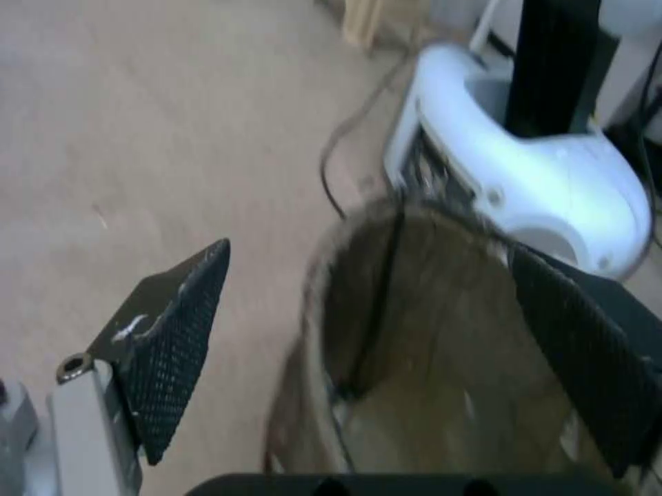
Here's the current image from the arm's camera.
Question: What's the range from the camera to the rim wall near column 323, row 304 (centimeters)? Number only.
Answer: 22.4

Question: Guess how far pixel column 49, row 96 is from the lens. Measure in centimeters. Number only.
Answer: 55.4

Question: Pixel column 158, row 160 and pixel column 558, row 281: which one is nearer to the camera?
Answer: pixel column 558, row 281

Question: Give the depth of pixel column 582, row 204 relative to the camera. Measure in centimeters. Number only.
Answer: 51.0

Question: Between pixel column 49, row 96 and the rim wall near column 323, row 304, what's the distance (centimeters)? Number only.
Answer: 60.7

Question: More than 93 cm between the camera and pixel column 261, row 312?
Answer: no

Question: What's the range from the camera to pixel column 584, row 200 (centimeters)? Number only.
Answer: 51.2

